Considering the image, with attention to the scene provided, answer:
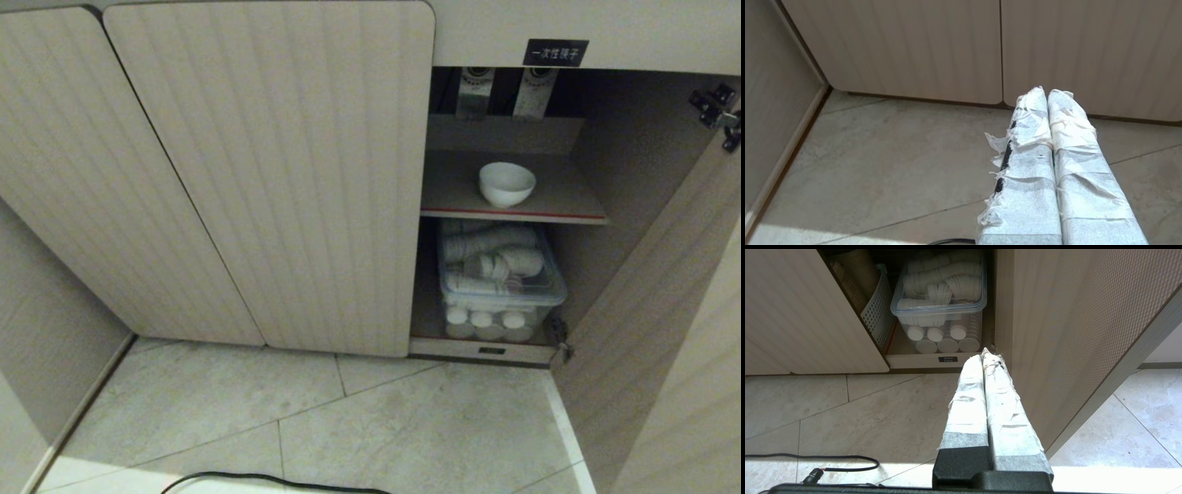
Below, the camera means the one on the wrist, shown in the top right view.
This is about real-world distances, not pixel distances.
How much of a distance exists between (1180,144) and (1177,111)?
0.321ft

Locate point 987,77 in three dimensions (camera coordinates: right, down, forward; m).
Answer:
(0.054, -0.099, 0.826)

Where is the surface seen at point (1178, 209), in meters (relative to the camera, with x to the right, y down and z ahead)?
(0.456, 0.185, 0.742)

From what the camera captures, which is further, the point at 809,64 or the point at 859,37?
the point at 809,64

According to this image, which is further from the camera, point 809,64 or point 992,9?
point 809,64

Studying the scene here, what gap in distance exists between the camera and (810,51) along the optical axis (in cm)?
93.9

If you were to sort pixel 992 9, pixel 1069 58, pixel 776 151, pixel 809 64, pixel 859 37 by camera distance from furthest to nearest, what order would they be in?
pixel 809 64 > pixel 776 151 > pixel 859 37 > pixel 1069 58 > pixel 992 9

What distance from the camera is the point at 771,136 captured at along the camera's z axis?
2.807ft

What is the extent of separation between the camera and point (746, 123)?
786 mm

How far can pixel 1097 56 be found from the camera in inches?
27.85

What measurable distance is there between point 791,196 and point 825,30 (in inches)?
14.33

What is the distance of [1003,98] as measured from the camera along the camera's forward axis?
875 millimetres

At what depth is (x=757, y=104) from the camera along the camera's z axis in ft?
2.65

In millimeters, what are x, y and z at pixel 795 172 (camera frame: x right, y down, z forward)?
(-374, 113, 903)

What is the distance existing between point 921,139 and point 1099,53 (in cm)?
45.7

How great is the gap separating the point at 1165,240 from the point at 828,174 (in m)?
0.74

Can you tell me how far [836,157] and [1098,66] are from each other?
2.043ft

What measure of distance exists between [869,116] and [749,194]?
30.2 cm

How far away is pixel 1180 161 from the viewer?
0.81 m

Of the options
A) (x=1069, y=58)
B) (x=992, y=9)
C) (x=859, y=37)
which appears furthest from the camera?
(x=859, y=37)

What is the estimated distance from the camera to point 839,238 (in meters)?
0.80

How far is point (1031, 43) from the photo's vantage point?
719mm

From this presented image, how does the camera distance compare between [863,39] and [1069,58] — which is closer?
[1069,58]
